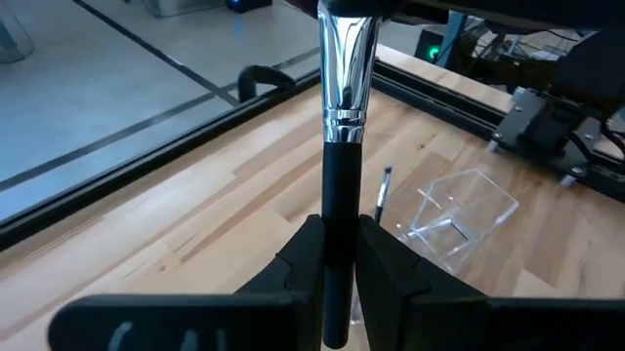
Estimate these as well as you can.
Now determine: the brush seen at [342, 166] or the point at [433, 55], which is farther from the camera?
Answer:
the point at [433, 55]
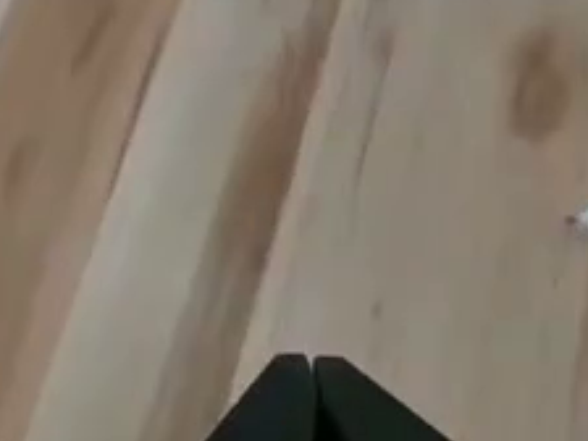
Now determine: the point at [51, 182] or the point at [473, 24], which is farther from the camera?
Answer:
the point at [473, 24]
